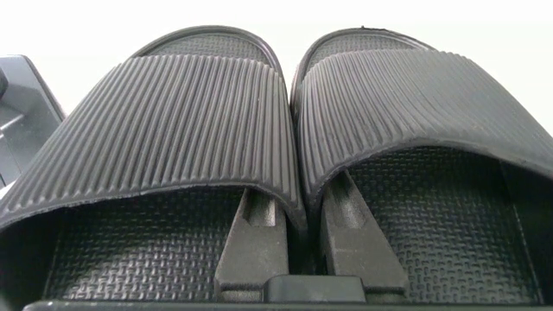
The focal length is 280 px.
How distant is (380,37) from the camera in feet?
0.512

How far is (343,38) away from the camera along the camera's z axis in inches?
6.15

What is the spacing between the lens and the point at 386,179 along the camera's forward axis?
0.336ft

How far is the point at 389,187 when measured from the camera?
102 mm
